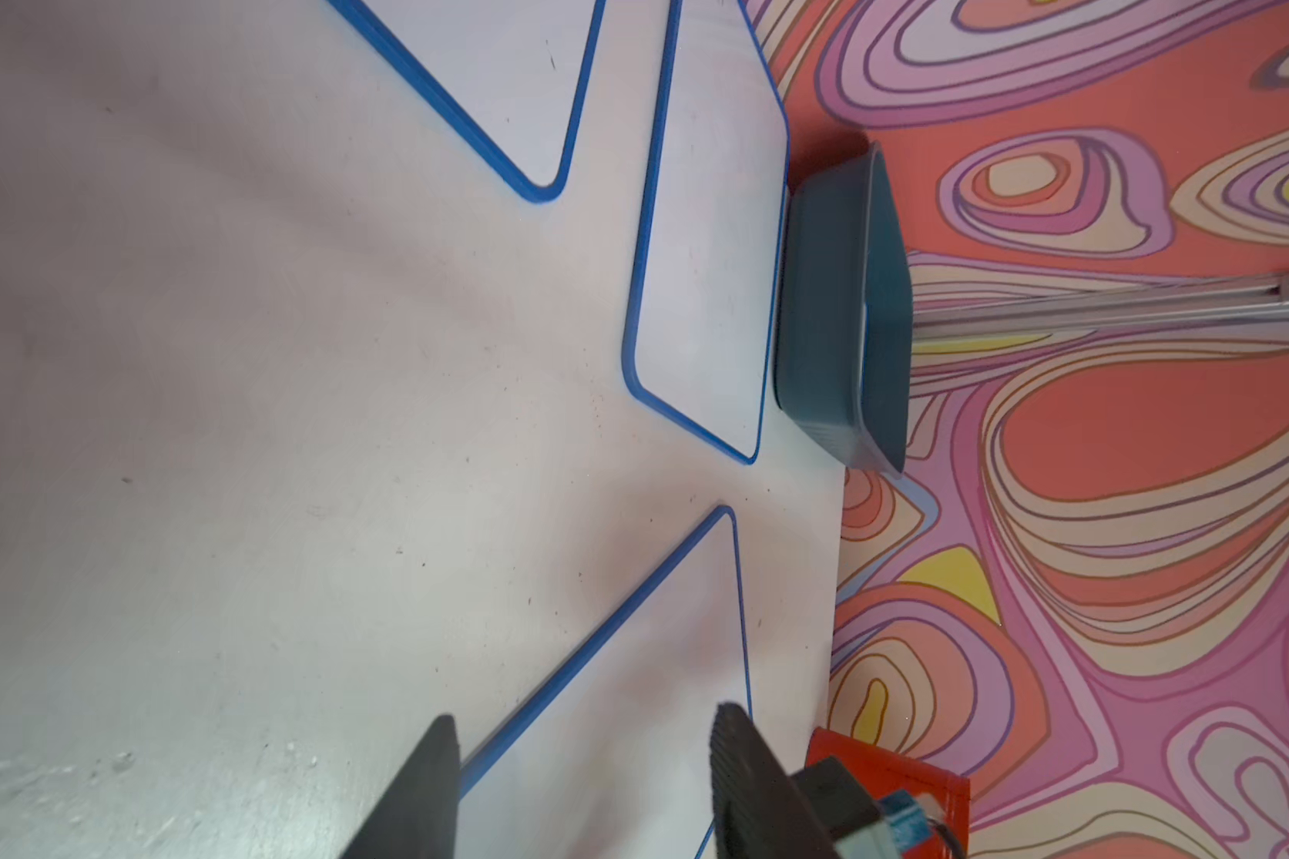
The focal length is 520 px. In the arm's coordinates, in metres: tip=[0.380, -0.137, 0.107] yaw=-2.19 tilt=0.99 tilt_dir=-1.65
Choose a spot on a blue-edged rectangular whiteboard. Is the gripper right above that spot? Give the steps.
Blue-edged rectangular whiteboard: at (495, 59)
Going straight down, the gripper lands at: (318, 634)
Error right in the image ≈ 0.068 m
Error up in the image ≈ 0.189 m
Image right, in the arm's axes = (cos(yaw), sin(yaw)) = (cos(-2.19), sin(-2.19)) = (-0.580, -0.814)
Image up, in the arm's axes = (-sin(yaw), cos(yaw)) = (0.814, -0.580)
Move = error right × image right + error up × image up = 0.068 × (-0.580, -0.814) + 0.189 × (0.814, -0.580) = (0.114, -0.165) m
Goal = tip + move = (0.380, -0.137) + (0.114, -0.165) = (0.494, -0.302) m
Distance to move = √(0.114² + (-0.165)²) = 0.201 m
Lined up (within 0.02 m)? 0.201 ≥ 0.02, so no
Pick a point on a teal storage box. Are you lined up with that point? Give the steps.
Teal storage box: at (844, 338)
Going straight down, the gripper lands at: (318, 634)
Error right in the image ≈ 0.398 m
Error up in the image ≈ 0.130 m
Image right, in the arm's axes = (cos(yaw), sin(yaw)) = (cos(-2.19), sin(-2.19)) = (-0.580, -0.814)
Image up, in the arm's axes = (-sin(yaw), cos(yaw)) = (0.814, -0.580)
Move = error right × image right + error up × image up = 0.398 × (-0.580, -0.814) + 0.130 × (0.814, -0.580) = (-0.125, -0.399) m
Goal = tip + move = (0.380, -0.137) + (-0.125, -0.399) = (0.255, -0.536) m
Distance to move = √((-0.125)² + (-0.399)²) = 0.418 m
Lined up (within 0.02 m)? 0.418 ≥ 0.02, so no
